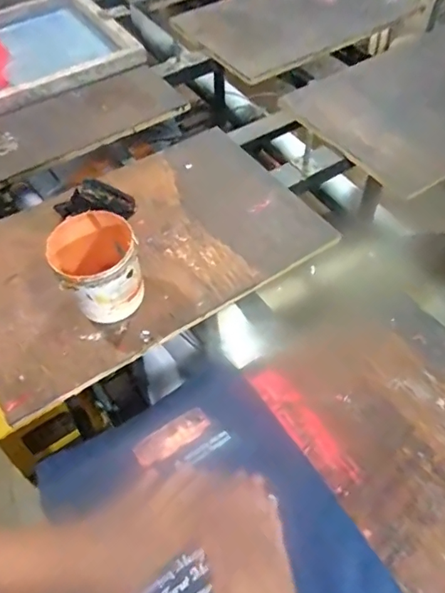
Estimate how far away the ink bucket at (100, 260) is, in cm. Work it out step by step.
Edge pixels: (97, 210), (98, 323)
Real size: about 17.0 cm
Size in the image = sqrt((98 - 97)^2 + (323 - 210)^2) = 113 px
Focal length: about 470 px
Depth = focal length * real size / size in the image = 470 * 17.0 / 113 = 70.7 cm
